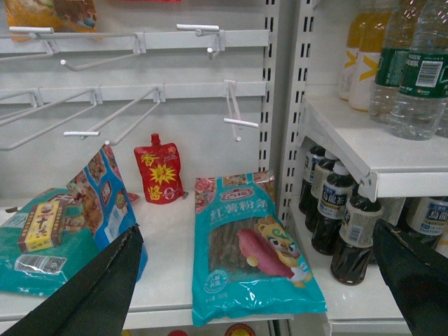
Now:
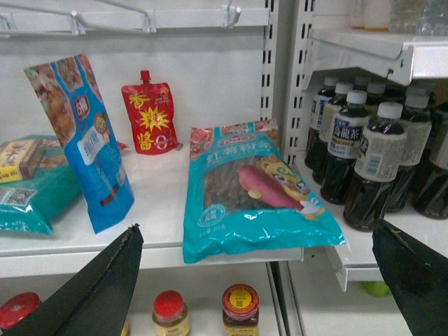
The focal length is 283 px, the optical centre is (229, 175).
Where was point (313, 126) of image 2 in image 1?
[306, 178]
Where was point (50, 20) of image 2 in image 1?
[72, 94]
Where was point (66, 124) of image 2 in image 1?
[96, 217]
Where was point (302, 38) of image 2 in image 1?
[296, 102]
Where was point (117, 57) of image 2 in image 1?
[129, 120]
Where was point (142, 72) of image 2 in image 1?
[152, 135]
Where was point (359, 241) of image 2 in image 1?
[344, 294]
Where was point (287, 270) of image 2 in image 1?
hidden
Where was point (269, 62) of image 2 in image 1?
[266, 121]
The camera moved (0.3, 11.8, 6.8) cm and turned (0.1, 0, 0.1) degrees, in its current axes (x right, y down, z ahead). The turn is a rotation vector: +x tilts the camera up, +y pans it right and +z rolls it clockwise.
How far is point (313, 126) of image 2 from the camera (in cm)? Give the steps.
Match in image 1: (306, 178)
Lens distortion: small
With the camera's turn undone = (306, 178) rotated by (-0.1, 0, -0.1) degrees = (306, 178)
Shift in y = 178 − 126 = 52 px
Pixels from centre = 178 − 175 = 3 px
Depth = (focal length × move down − pixels from centre × move ahead) ÷ shift = (283 × 11.8 − 3 × 6.8) ÷ 52 = (3339.4 − 20.4) ÷ 52 = 3319 ÷ 52 = 63.8 cm
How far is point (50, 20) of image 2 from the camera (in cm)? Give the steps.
Match in image 1: (72, 94)
Lens distortion: small
With the camera's turn undone = (72, 94) rotated by (-0.1, 0, -0.1) degrees = (72, 95)
Shift in y = 95 − 20 = 75 px
Pixels from centre = 95 − 175 = -80 px
Depth = (focal length × move down − pixels from centre × move ahead) ÷ shift = (283 × 11.8 − (-80) × 6.8) ÷ 75 = (3339.4 − (-544)) ÷ 75 = 3883.4 ÷ 75 = 51.8 cm
